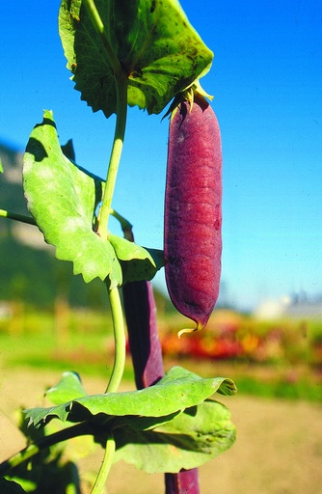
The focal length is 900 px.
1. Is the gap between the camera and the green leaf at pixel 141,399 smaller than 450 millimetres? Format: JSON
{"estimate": true}
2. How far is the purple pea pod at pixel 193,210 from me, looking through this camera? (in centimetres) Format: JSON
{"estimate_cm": 31.3}
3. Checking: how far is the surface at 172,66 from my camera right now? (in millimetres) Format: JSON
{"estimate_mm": 314}
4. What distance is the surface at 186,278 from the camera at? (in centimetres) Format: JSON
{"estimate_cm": 31.7}
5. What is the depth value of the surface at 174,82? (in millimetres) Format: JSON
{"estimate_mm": 319}
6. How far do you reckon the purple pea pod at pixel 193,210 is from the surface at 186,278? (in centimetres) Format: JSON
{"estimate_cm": 2.4}
